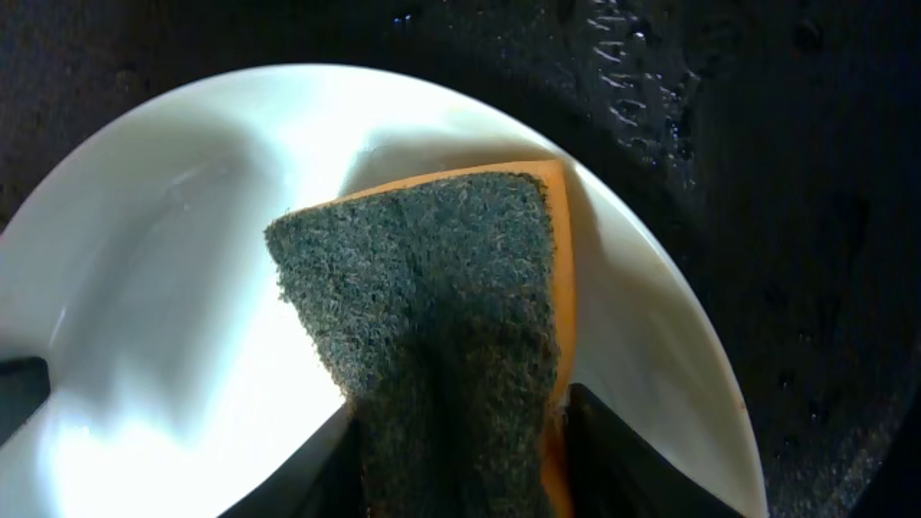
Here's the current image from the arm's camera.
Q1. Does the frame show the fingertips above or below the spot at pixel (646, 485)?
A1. above

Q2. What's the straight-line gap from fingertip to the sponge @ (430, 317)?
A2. roughly 27 mm

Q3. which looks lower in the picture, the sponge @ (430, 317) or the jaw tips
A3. the jaw tips

